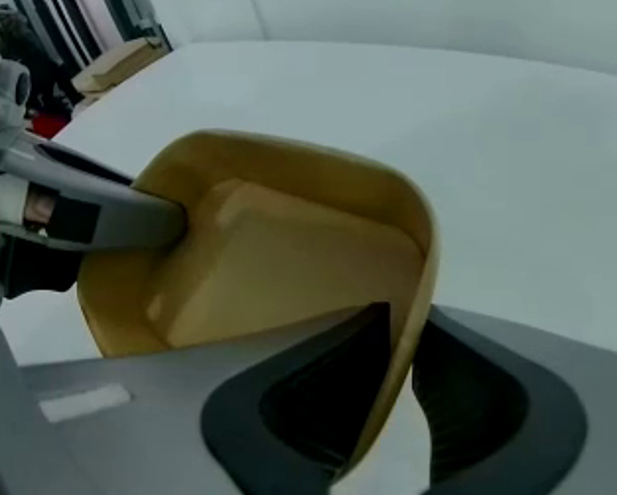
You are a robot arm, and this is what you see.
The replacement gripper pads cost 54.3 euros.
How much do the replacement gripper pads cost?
54.3 euros
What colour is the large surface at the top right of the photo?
White or pale grey
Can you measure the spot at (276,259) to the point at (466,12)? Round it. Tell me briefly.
Around 17 inches.
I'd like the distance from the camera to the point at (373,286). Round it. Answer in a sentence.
It's about 6 inches away.
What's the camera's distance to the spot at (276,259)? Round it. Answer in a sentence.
It's roughly 7 inches from the lens.
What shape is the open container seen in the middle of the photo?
It is roughly rectangular with rounded corners.
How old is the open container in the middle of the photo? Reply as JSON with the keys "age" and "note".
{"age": null, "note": "The photo doesn't show how old the container is."}
